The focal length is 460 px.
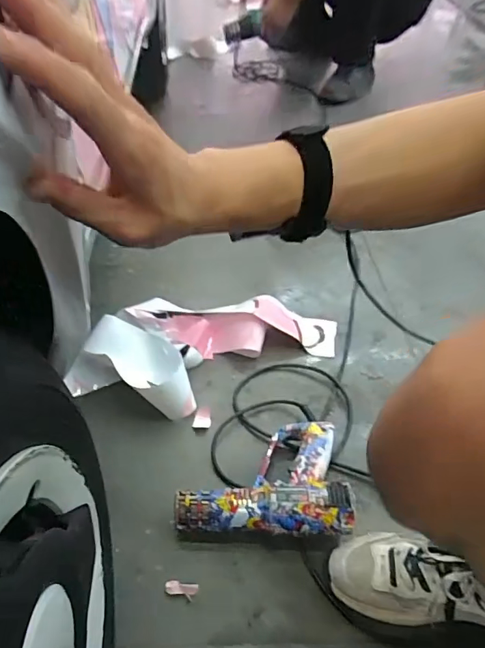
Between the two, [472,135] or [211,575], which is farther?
[211,575]

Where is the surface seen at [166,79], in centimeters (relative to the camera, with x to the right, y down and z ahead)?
(-24.3, -67.3, 158.8)

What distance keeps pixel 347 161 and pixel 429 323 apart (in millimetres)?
656

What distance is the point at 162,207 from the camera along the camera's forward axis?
314 mm

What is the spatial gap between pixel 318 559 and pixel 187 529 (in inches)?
6.90

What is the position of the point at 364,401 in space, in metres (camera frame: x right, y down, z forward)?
(0.204, 0.145, 0.806)

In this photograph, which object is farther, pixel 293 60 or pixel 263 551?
pixel 293 60

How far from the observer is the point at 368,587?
49.5 centimetres

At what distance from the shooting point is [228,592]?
1.680 feet

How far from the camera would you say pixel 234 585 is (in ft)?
1.70

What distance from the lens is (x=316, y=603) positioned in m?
0.51

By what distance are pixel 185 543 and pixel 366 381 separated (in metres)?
0.42

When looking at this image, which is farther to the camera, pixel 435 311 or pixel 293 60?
pixel 293 60

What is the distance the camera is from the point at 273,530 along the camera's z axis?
1.769 ft

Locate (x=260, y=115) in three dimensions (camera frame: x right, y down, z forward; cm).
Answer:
(3.2, -57.5, 162.6)

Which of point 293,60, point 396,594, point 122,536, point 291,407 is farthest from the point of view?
point 293,60

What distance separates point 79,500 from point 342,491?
13.21 inches

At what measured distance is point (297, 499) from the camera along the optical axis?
546mm

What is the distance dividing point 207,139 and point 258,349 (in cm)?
98.3

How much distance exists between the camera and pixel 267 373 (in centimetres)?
81.3

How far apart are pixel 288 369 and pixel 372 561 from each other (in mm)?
367

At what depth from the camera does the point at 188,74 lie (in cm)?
171.3

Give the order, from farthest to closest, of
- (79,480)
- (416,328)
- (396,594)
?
(416,328) → (396,594) → (79,480)
